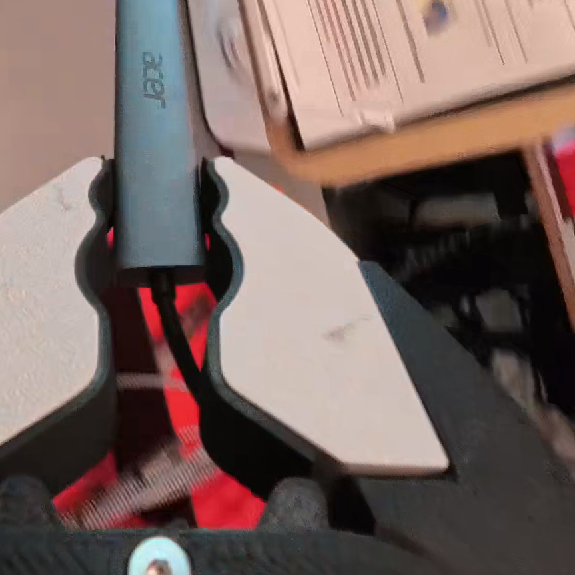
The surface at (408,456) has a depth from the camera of 3 inches.
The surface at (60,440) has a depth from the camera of 3 inches.
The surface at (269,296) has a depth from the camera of 4 inches.
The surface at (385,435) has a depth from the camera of 3 inches.
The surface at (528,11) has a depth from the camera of 16 inches.
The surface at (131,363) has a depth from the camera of 13 inches.
